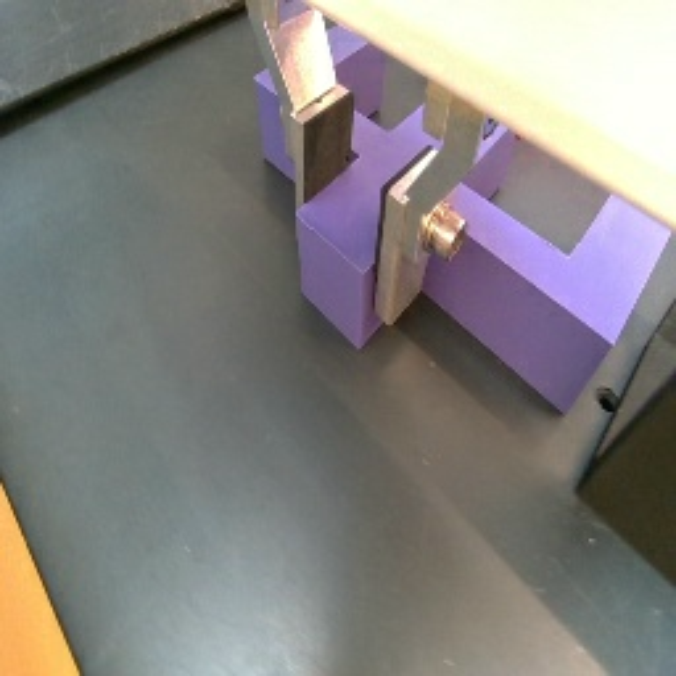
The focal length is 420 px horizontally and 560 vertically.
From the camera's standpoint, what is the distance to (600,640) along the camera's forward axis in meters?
0.11

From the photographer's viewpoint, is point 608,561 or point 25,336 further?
point 25,336

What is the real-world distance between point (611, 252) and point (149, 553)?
0.17m

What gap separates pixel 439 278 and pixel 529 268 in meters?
0.03

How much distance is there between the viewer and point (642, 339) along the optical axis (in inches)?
5.96

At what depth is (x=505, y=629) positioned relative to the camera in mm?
107

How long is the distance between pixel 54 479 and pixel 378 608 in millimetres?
101

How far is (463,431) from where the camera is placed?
0.13 metres

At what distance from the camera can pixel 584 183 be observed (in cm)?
19.4

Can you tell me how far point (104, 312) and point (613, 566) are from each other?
17.8cm

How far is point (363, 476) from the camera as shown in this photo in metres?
0.13

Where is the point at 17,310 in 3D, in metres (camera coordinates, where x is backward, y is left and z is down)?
(-0.156, 0.119, -0.009)

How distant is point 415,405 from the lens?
13.8 centimetres

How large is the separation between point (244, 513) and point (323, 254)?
0.07 meters

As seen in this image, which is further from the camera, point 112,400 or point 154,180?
point 154,180

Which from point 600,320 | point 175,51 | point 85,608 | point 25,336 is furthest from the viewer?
point 175,51

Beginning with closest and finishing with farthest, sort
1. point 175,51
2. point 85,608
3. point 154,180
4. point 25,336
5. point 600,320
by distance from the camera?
point 85,608
point 600,320
point 25,336
point 154,180
point 175,51

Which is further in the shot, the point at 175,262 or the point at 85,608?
the point at 175,262

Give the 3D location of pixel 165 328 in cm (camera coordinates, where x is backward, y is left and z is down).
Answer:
(-15.2, 6.1, -0.3)

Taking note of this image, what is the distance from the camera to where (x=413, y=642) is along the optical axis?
0.10 meters

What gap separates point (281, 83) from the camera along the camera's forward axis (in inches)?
5.34

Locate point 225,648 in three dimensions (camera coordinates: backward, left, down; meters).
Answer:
(-0.104, 0.026, 0.059)

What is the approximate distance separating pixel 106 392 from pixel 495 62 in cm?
13.4
